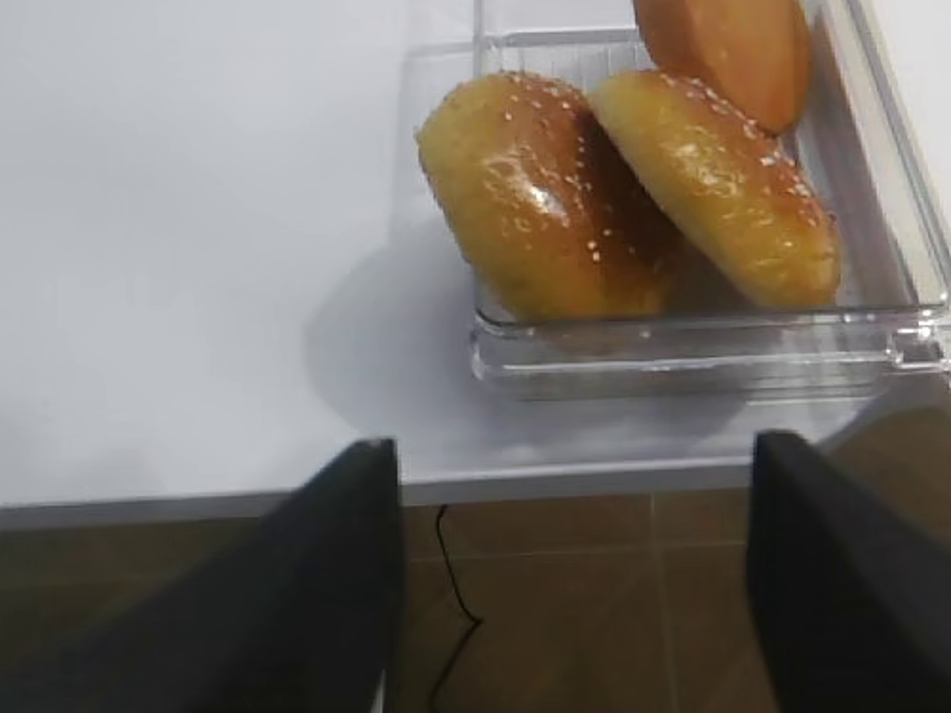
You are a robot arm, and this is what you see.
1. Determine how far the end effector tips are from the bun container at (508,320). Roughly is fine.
The fingertips are 0.15 m from the bun container at (508,320).
